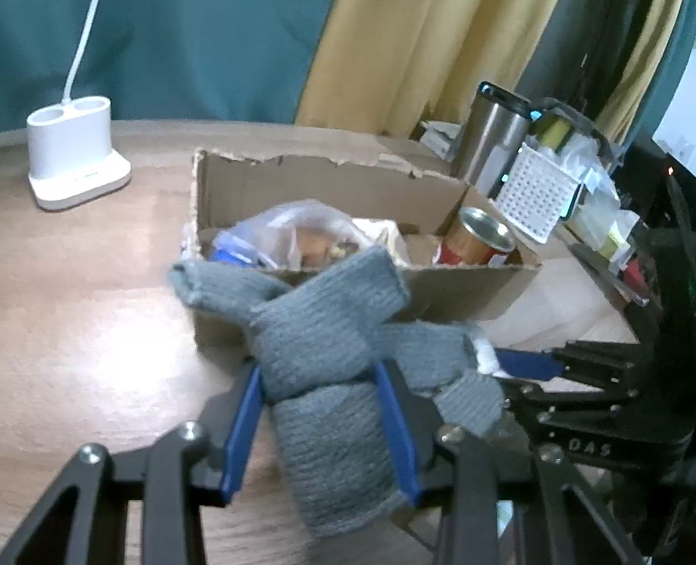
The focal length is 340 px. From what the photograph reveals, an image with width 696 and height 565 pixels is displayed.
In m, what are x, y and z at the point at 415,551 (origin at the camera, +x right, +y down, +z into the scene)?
(0.038, 0.137, 0.132)

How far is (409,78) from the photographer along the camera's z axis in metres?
0.507

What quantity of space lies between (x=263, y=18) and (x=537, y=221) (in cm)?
47.1

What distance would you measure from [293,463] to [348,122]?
554mm

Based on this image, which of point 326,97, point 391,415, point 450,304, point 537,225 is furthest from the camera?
point 326,97

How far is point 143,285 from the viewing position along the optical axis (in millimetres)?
197

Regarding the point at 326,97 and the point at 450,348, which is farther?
the point at 326,97

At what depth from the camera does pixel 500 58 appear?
0.511m

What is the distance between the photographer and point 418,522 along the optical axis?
14.3cm

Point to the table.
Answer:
[14,341]

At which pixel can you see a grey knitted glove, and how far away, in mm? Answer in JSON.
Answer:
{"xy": [320, 346], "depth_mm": 109}

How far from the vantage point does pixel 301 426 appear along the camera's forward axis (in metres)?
0.098

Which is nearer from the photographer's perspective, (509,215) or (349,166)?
(349,166)

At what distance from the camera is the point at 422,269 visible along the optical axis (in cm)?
18.3

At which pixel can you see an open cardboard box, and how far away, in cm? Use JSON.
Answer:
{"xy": [459, 286], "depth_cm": 21.6}

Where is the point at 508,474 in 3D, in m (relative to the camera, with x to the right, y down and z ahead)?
(0.040, 0.046, 0.067)

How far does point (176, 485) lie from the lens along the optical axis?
0.054 metres

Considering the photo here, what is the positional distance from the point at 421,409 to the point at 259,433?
0.335ft

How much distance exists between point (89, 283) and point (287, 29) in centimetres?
41.3

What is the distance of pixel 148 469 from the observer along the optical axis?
0.187ft
